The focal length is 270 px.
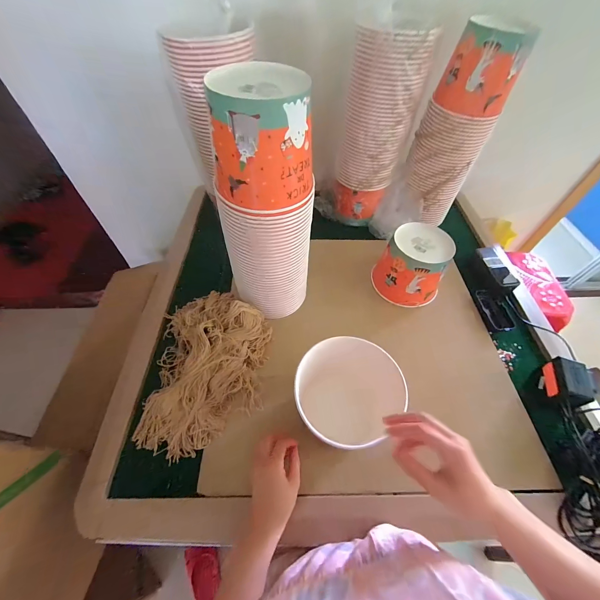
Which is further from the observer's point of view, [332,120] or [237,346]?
[332,120]

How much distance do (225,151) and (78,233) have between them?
1067 millimetres

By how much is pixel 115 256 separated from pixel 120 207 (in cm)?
21.7

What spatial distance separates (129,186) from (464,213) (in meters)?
1.23

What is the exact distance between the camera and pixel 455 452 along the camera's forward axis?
0.956ft

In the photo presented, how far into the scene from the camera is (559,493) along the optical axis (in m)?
0.43

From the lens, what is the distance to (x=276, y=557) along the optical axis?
412 mm

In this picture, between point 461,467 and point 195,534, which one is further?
point 195,534

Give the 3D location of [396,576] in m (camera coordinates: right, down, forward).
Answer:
(0.095, 0.272, 0.266)

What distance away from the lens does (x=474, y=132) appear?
61.4cm

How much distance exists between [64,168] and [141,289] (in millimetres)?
461

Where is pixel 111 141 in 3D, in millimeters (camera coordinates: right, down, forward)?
(-692, -581, 996)

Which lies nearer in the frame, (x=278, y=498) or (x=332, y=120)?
(x=278, y=498)

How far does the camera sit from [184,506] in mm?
643

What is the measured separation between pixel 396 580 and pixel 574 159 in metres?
1.47

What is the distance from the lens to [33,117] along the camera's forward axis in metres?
0.80

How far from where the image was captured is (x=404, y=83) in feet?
1.76

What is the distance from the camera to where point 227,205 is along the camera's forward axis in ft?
1.35

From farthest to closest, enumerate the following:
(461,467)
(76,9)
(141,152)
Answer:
(141,152)
(76,9)
(461,467)

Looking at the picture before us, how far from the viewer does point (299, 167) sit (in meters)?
0.37

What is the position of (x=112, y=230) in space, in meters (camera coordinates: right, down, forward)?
(-0.776, -0.286, 1.119)

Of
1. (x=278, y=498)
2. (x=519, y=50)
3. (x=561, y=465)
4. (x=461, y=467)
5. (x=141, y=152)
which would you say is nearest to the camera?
(x=461, y=467)

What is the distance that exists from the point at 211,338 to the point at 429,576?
0.44 meters
